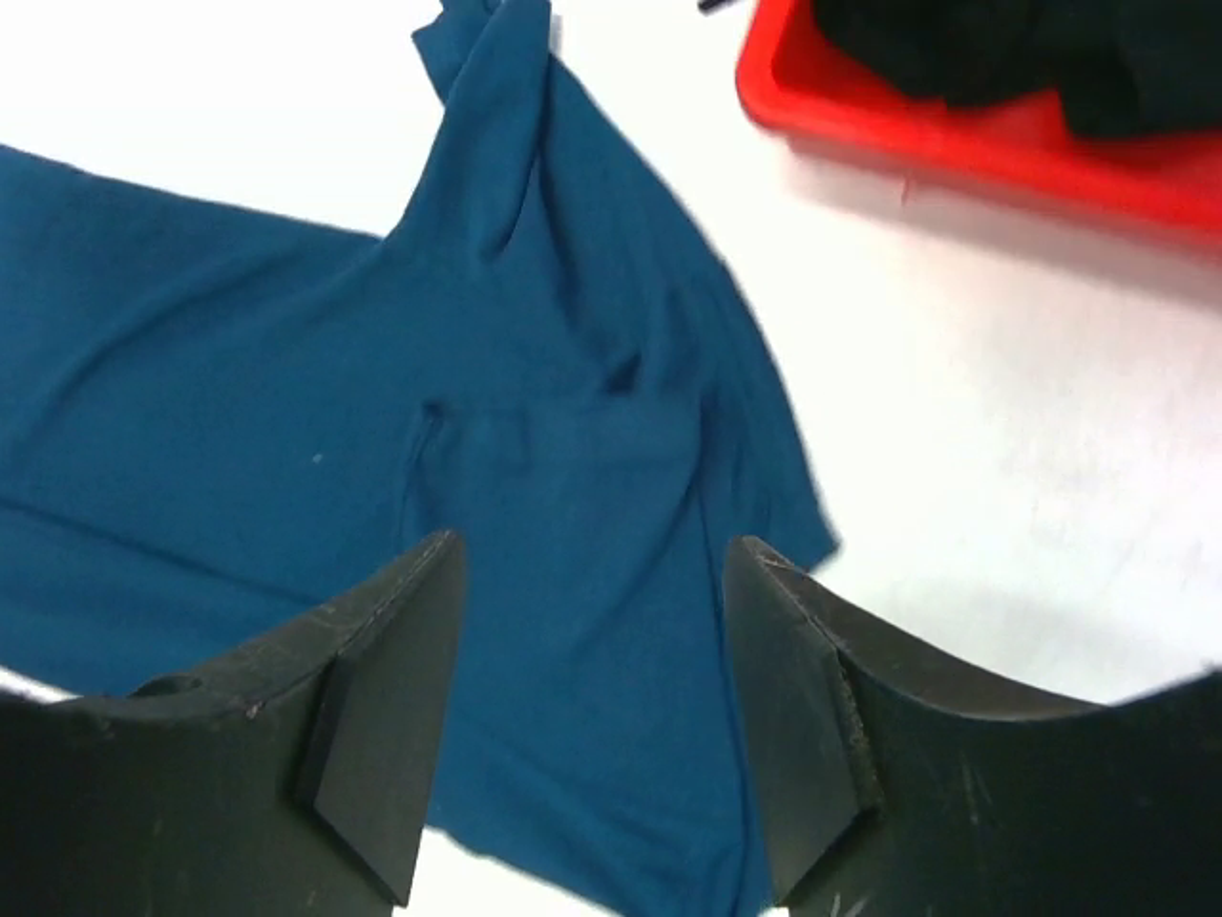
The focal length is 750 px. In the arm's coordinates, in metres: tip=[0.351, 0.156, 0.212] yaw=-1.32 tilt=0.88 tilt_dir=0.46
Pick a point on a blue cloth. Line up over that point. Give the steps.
Blue cloth: pixel (252, 402)
Going straight down, the gripper lands at: (704, 498)
Gap right in the picture ≈ -0.249 m
Gap up in the picture ≈ 0.047 m
Picture right, in the arm's axes = (cos(yaw), sin(yaw)) = (cos(-1.32), sin(-1.32)) = (0.248, -0.969)
Picture up, in the arm's axes = (-sin(yaw), cos(yaw)) = (0.969, 0.248)
Move = gap right × picture right + gap up × picture up = -0.249 × (0.248, -0.969) + 0.047 × (0.969, 0.248) = (-0.016, 0.253) m
New position = tip + move = (0.351, 0.156) + (-0.016, 0.253) = (0.335, 0.409) m
Length of the move = √((-0.016)² + 0.253²) = 0.254 m
Lined up to begin with (within 0.02 m)? 0.254 ≥ 0.02, so no
